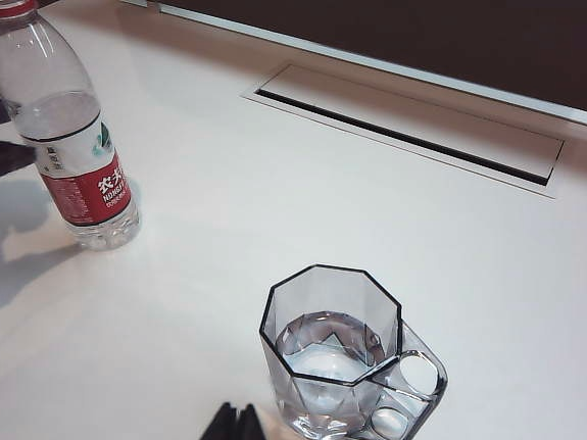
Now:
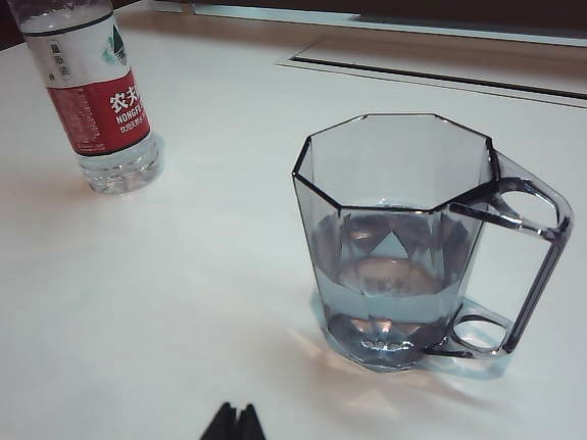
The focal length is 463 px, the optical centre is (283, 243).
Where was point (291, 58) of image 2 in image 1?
[257, 91]
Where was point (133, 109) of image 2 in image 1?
[117, 187]
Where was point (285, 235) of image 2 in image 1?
[250, 308]
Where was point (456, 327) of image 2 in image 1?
[373, 417]
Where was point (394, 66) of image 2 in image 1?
[348, 113]
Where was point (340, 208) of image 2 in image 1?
[293, 375]
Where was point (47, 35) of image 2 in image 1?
[44, 141]
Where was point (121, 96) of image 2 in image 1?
[108, 179]
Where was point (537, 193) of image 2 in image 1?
[426, 358]
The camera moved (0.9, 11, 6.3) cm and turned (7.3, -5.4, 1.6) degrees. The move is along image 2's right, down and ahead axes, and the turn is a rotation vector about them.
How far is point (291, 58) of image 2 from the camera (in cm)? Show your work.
Same point in image 1: (257, 91)
Lens distortion: small
Corrected for the turn = (257, 91) rotated by (-7.3, 5.4, -1.6) degrees = (298, 154)
Shift in y = 154 − 58 = 96 px
Pixels from centre = 154 − 243 = -89 px
Depth = (focal length × move down − pixels from centre × move ahead) / shift = (463 × 11 − (-89) × 6.3) / 96 = (5093 − (-560.7)) / 96 = 5653.7 / 96 = 58.9 cm
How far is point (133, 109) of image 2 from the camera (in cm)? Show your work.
Same point in image 1: (117, 187)
Lens distortion: small
Corrected for the turn = (117, 187) rotated by (-7.3, 5.4, -1.6) degrees = (165, 251)
Shift in y = 251 − 109 = 142 px
Pixels from centre = 251 − 243 = 8 px
Depth = (focal length × move down − pixels from centre × move ahead) / shift = (463 × 11 − 8 × 6.3) / 142 = (5093 − 50.4) / 142 = 5042.6 / 142 = 35.5 cm
